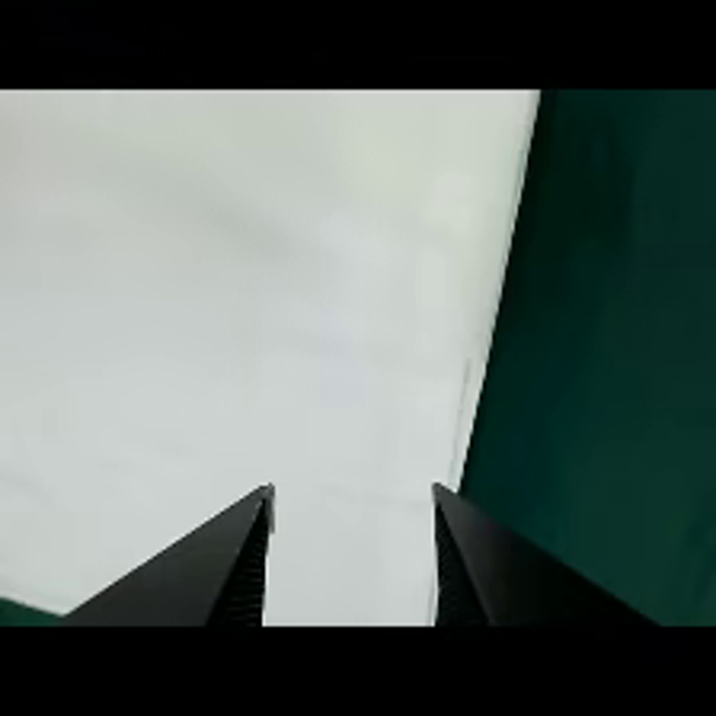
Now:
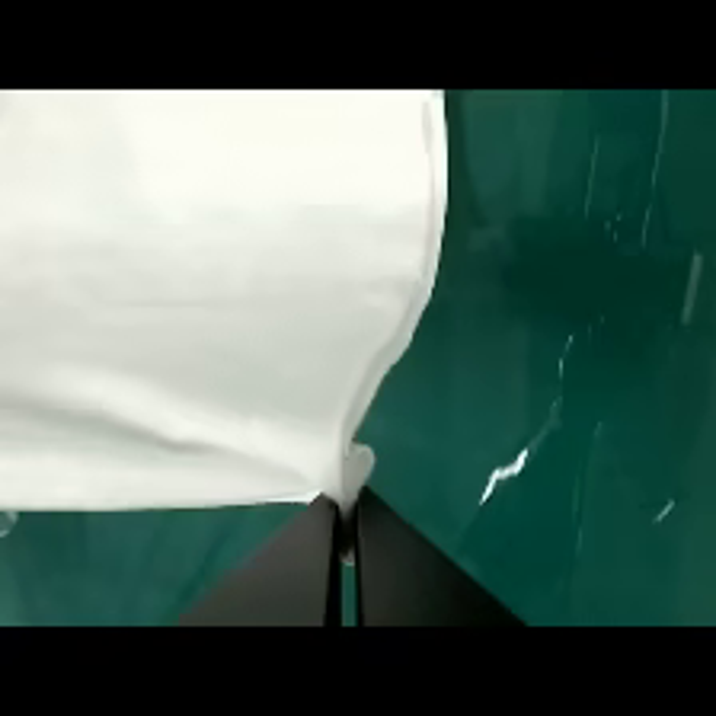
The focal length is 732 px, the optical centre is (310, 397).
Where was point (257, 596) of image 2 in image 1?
on the gripper
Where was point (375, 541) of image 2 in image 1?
on the gripper
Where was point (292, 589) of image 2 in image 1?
on the gripper
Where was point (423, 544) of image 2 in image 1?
on the gripper
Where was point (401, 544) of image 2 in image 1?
on the gripper
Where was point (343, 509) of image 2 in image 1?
on the gripper
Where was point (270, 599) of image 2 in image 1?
on the gripper
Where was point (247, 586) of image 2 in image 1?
on the gripper
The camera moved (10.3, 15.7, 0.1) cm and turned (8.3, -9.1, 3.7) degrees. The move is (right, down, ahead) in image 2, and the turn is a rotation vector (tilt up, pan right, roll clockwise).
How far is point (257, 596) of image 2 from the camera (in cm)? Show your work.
In image 1: it moves with the camera, so can't triangulate
Estimated depth ≈ 11.1 cm
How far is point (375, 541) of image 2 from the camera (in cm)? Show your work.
In image 1: it moves with the camera, so can't triangulate
Estimated depth ≈ 13.8 cm
